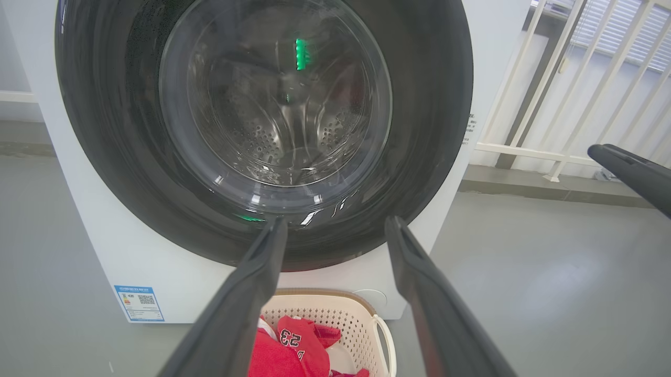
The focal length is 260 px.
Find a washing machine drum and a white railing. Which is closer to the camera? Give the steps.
Washing machine drum: pixel (264, 109), depth ≈ 38.2 cm
White railing: pixel (604, 103), depth ≈ 144.7 cm
Comparison: 38.2 < 144.7
Closer: washing machine drum
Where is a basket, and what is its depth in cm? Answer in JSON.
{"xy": [334, 308], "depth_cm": 52.9}
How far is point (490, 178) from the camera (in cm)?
147.4
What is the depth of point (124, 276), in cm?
44.8
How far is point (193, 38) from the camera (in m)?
0.304
